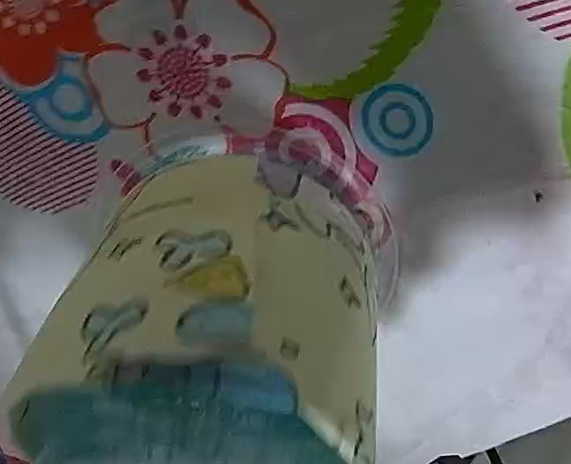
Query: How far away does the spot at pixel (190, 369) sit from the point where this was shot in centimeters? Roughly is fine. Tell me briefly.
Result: Maybe 7 centimetres.
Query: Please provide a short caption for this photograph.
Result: Patterned cylindrical object on a colourful cloth
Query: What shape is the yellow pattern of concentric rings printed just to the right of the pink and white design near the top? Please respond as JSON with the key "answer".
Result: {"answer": "The concentric rings are blue rather than yellow, and they are circular."}
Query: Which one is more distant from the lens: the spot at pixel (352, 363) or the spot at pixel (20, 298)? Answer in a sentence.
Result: The spot at pixel (20, 298) is further.
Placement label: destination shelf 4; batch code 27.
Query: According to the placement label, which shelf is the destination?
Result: The destination is shelf 4.
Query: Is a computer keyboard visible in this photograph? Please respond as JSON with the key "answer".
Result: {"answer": "no"}
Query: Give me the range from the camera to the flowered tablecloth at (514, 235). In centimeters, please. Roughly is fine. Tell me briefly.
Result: Depth: 12 centimetres.
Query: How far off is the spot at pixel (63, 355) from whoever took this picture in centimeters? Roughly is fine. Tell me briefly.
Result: Close to 7 centimetres.
